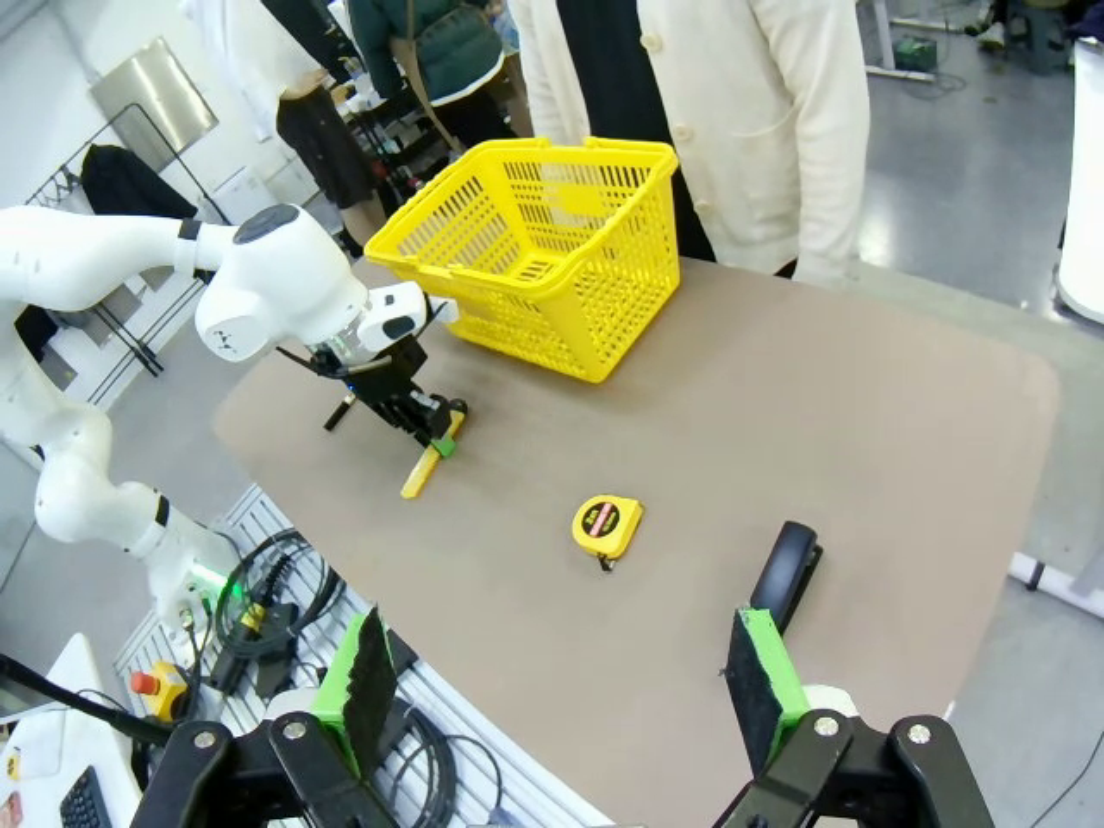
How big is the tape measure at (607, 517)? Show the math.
Real size ≈ 5.9 cm
Edges: (590, 553), (618, 497)
Apparent size = √((618 - 590)² + (553 - 497)²) = 63 px
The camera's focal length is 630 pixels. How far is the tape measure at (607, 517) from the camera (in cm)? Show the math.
Depth = focal length · real size / apparent size = 630 · 5.9 / 63 = 59.0 cm
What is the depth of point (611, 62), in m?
0.658
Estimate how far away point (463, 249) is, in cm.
85.5
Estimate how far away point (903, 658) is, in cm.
41.5
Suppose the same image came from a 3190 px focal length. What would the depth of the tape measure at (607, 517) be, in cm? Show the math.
Depth = focal length · real size / apparent size = 3190 · 5.9 / 63 = 298.7 cm
